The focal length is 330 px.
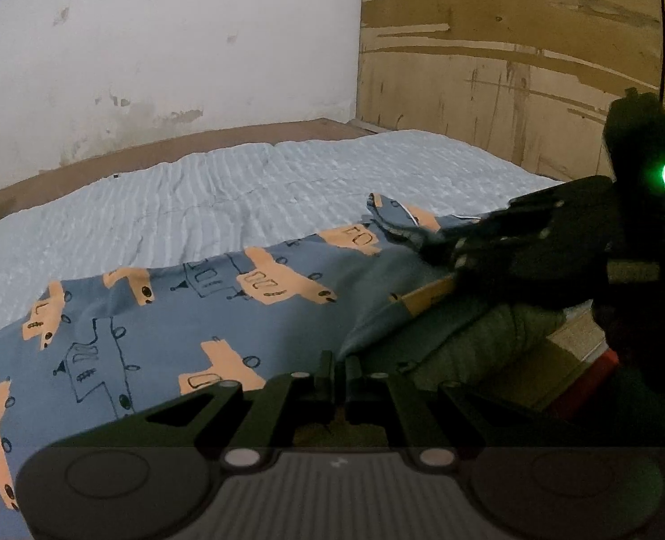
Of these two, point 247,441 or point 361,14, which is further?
point 361,14

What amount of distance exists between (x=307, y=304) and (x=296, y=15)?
1.524 metres

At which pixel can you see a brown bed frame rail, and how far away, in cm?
(181,144), 109.4 cm

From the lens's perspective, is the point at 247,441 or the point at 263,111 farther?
the point at 263,111

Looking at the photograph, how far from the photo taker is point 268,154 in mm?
577

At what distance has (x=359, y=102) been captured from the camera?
148.0 centimetres

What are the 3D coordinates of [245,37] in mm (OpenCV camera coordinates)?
(-385, -1014, 1153)

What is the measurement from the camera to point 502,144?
824 millimetres

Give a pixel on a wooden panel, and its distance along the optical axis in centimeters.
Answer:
(507, 61), 70.6 centimeters

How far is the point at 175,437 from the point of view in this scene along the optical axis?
2.51 inches

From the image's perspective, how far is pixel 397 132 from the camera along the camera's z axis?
780 millimetres

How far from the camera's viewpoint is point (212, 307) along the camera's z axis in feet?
0.700

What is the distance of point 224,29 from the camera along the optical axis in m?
1.095

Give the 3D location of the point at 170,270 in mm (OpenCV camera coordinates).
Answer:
(-130, -1, 245)

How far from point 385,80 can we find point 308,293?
1.342 meters

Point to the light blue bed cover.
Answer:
(230,195)

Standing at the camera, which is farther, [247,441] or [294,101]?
[294,101]

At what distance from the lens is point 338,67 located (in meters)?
1.386

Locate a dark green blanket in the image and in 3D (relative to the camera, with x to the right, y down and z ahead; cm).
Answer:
(494, 338), at (10.0, 4.2, 18.5)

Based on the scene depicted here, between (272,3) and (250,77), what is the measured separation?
37.6cm

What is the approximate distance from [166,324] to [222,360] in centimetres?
5.9

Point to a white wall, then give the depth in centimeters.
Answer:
(167, 52), 104.8 centimeters
